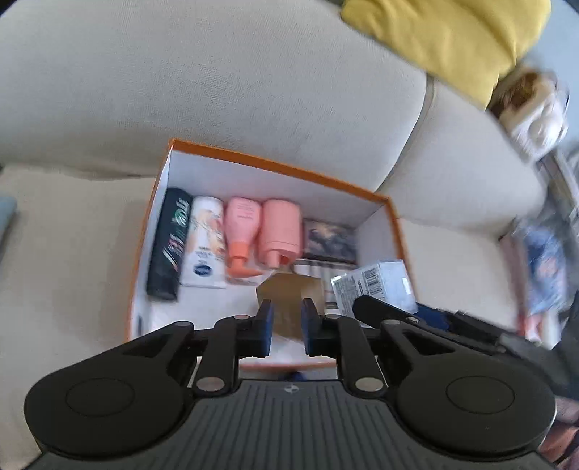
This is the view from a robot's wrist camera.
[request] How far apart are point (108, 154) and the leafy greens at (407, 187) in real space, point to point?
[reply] I can't tell, because I don't see any leafy greens.
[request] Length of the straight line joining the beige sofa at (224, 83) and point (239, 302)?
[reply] 26.4 centimeters
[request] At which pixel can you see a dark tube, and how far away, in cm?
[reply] (169, 248), 27.0 centimeters
